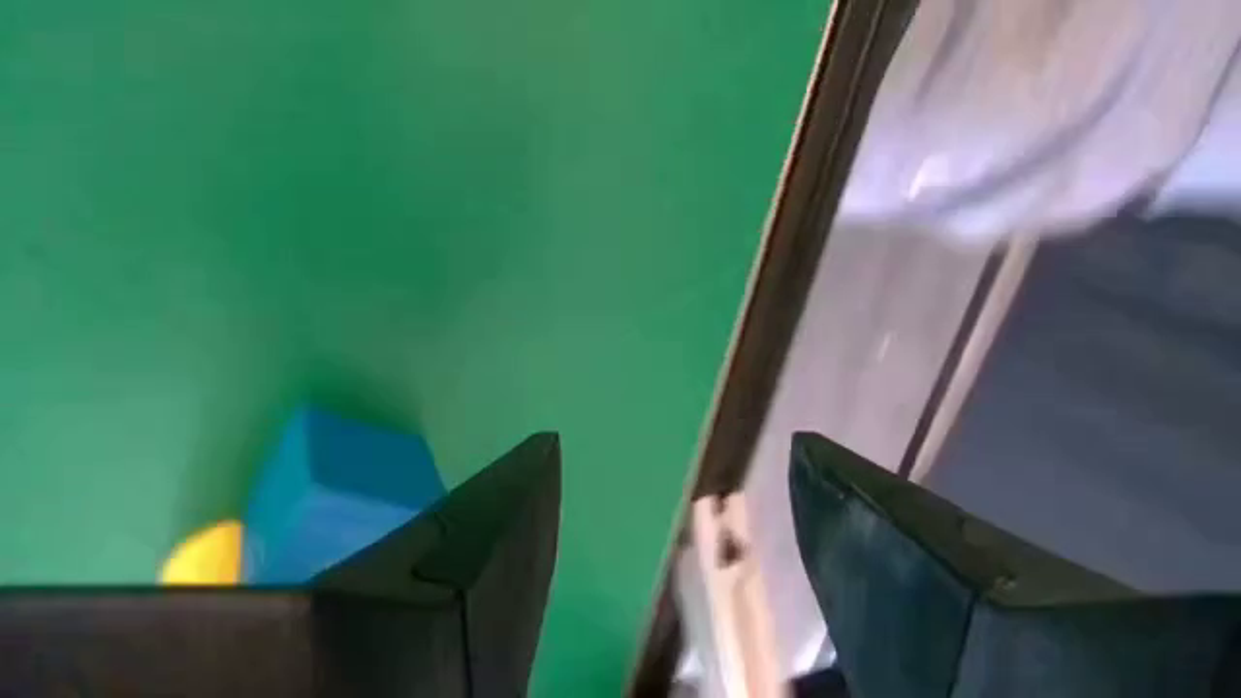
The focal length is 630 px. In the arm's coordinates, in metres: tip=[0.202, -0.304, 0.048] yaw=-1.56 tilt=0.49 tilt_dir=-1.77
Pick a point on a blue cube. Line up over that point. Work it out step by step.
Blue cube: at (334, 493)
Spot straight below the gripper: (554, 339)
Offset right in the image ≈ -0.056 m
Offset up in the image ≈ -0.009 m
Image right, in the arm's axes = (cos(yaw), sin(yaw)) = (cos(-1.56), sin(-1.56)) = (0.011, -1.000)
Image up, in the arm's axes = (-sin(yaw), cos(yaw)) = (1.000, 0.011)
Move = offset right · image right + offset up · image up = -0.056 · (0.011, -1.000) + (-0.009) · (1.000, 0.011) = (-0.010, 0.056) m
Goal = tip + move = (0.202, -0.304) + (-0.010, 0.056) = (0.192, -0.248) m
Distance to move = √((-0.010)² + 0.056²) = 0.057 m
Lined up before the move (within 0.02 m)? 0.057 ≥ 0.02, so no
